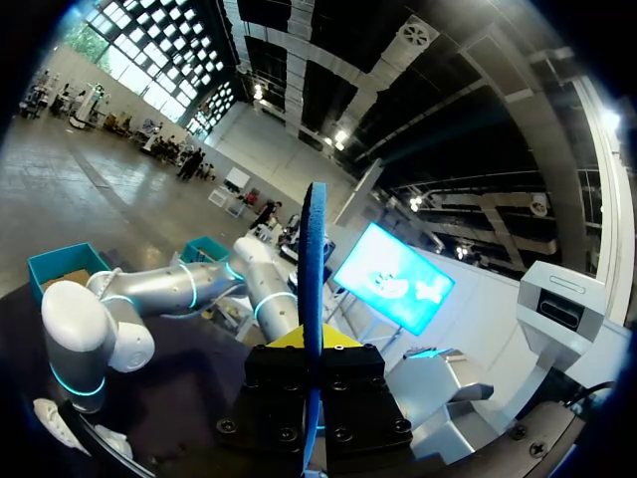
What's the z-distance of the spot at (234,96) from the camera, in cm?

807.5 cm

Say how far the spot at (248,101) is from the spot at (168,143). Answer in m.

4.347 m

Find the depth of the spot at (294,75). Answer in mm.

5552 mm

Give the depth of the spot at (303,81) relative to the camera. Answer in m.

5.665 m

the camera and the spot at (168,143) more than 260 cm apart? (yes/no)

yes

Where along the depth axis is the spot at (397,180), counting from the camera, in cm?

784.7 cm

